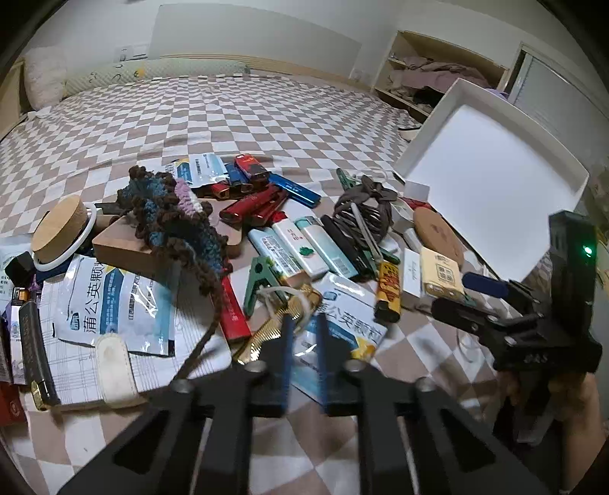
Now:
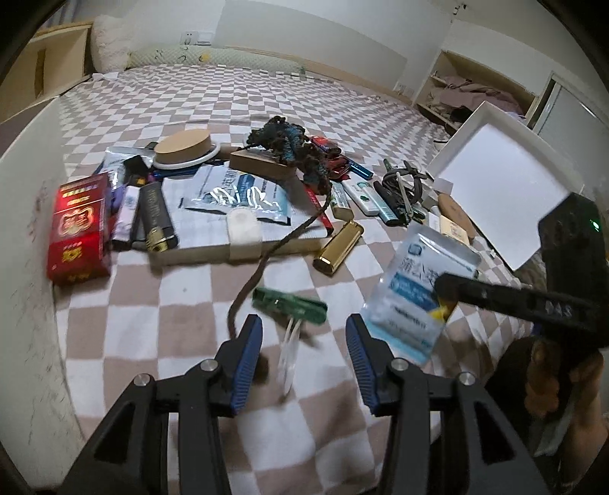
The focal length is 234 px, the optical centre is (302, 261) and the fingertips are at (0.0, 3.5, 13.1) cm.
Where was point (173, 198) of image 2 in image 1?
[48, 321]
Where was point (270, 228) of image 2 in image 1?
[147, 367]
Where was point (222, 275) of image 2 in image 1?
[113, 429]
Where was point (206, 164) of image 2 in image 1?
[77, 255]
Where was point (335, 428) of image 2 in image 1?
out of view
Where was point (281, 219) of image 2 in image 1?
[159, 349]
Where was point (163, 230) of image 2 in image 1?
[39, 386]
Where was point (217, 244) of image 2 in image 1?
[92, 400]
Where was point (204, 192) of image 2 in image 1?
[71, 312]
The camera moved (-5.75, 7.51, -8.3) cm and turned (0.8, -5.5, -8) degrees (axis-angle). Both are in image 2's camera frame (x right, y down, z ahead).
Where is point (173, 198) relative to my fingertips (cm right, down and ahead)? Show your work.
In image 1: (48, 321)
Lens distortion: too large to triangulate
Estimated depth: about 18.3 cm
Right of the camera: about -11.6 cm
Down from the camera: about -5.6 cm
Offset = (right, down, depth) - fingertips = (-11.6, -5.6, 18.3) - (0.0, 3.5, 13.1) = (-11.6, -9.1, 5.2) cm
Would the fingertips close on that exact spot? no
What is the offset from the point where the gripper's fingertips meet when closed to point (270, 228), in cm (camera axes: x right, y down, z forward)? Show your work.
In image 1: (147, 367)
Lens distortion: too large to triangulate
Estimated depth: about 18.9 cm
Right of the camera = (x - centre x) * depth / focal length = (270 - 302) * 18.9 / 234 = -2.6 cm
Down from the camera = (y - centre y) * depth / focal length = (228 - 261) * 18.9 / 234 = -2.7 cm
Offset = (right, down, depth) - fingertips = (-2.6, -2.7, 18.9) - (0.0, 3.5, 13.1) = (-2.6, -6.2, 5.8) cm
Would the fingertips close on that exact spot? no
